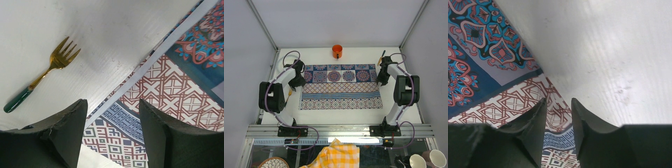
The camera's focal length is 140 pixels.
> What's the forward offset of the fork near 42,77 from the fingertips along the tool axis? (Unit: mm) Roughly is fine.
49
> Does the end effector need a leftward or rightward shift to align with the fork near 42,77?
left
